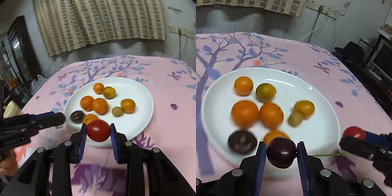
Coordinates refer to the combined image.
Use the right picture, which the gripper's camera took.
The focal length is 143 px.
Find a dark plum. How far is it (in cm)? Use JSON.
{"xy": [281, 152], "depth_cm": 11.7}
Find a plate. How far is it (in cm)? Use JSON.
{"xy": [320, 107], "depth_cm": 31.2}
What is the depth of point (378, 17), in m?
1.018
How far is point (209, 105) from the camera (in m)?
0.217
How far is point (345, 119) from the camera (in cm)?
33.7
